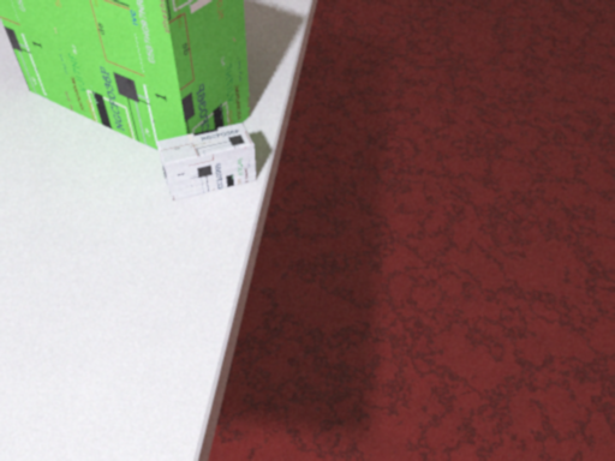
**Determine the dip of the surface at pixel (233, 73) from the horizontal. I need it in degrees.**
90

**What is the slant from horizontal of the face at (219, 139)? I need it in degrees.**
0

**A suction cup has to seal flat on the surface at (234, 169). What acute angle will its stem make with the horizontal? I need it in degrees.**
0

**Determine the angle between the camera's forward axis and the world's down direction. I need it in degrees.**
42

